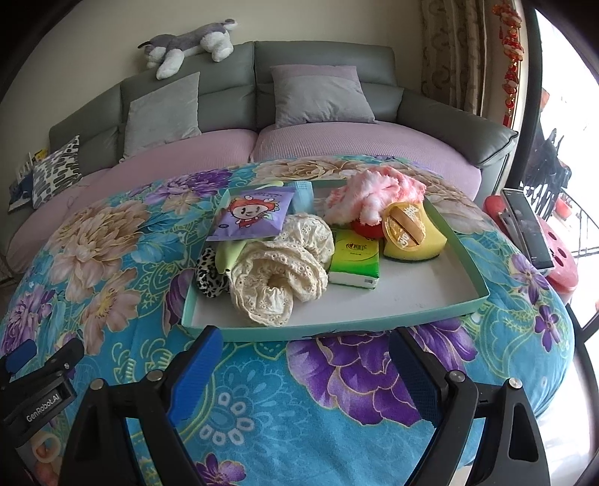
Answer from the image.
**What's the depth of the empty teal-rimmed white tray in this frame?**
There isn't an empty teal-rimmed white tray in this view.

**Find the leopard scrunchie and give the pixel.**
(x=210, y=275)

**Locate a purple cartoon packet and estimate the distance from the camera (meters).**
(x=255, y=215), 0.189 meters

**What's the z-distance of the spot at (x=182, y=148) from the camera?**
Approx. 0.638 meters.

**depth of the teal tray @ (x=468, y=262)**
Approx. 0.211 meters.

**Find the distance between the spot at (x=318, y=96) and the camera.**
Approx. 0.728 meters.

